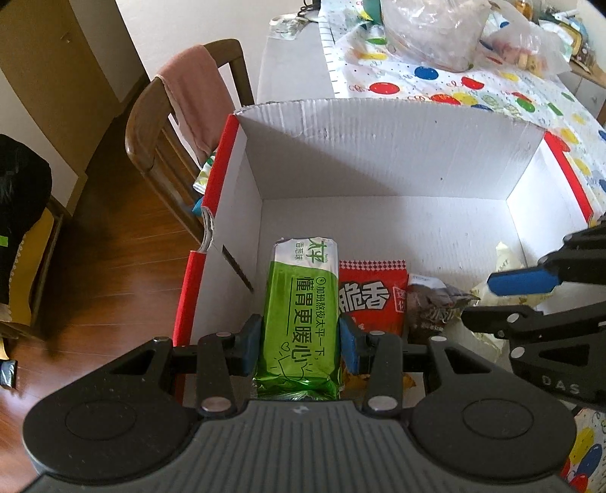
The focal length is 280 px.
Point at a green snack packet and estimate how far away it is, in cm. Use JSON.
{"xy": [297, 365], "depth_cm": 12.0}
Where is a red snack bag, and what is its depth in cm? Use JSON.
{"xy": [371, 288], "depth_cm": 19.3}
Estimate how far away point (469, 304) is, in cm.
17.0
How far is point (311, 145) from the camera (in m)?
0.210
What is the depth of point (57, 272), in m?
1.142
